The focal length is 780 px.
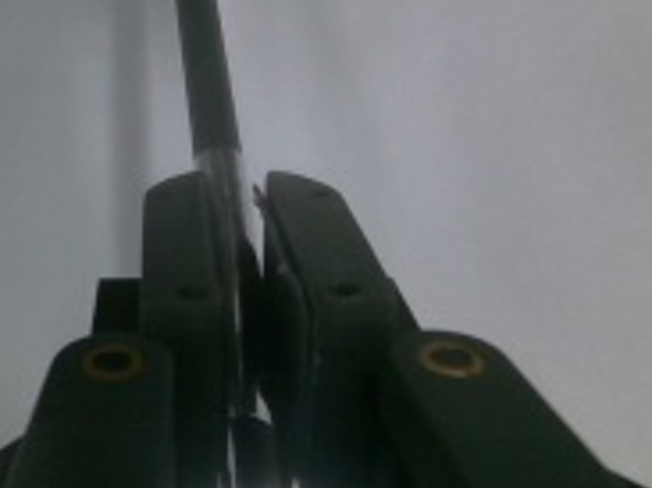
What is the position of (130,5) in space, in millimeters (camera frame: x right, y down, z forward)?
(-48, -60, 185)

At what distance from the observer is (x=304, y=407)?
0.245 feet

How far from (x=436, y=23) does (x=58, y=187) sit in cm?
10.2

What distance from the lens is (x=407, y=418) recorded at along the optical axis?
0.216 feet

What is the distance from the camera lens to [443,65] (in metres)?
0.197

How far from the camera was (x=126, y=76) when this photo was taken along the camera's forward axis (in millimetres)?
182

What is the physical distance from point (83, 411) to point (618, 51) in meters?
0.183

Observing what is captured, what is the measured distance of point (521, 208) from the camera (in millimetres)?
196

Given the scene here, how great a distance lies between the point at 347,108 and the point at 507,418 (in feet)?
0.447

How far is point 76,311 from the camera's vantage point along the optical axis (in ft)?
0.563

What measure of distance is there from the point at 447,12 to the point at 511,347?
83mm

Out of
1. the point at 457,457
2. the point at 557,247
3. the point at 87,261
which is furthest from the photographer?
the point at 557,247

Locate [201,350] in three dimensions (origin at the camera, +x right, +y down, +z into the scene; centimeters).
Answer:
(-1.2, 1.0, 7.2)

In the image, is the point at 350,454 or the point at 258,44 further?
the point at 258,44

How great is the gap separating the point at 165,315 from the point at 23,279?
0.114 m

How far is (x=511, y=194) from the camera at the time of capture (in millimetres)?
196

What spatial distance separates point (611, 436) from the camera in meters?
0.191

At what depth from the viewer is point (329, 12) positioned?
194 millimetres

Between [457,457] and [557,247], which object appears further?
[557,247]

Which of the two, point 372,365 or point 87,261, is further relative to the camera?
point 87,261

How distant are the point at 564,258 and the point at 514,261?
0.012 m

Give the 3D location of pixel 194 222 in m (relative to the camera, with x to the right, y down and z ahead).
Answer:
(-0.014, -0.002, 0.084)

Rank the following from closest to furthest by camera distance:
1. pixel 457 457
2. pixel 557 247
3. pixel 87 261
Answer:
pixel 457 457
pixel 87 261
pixel 557 247
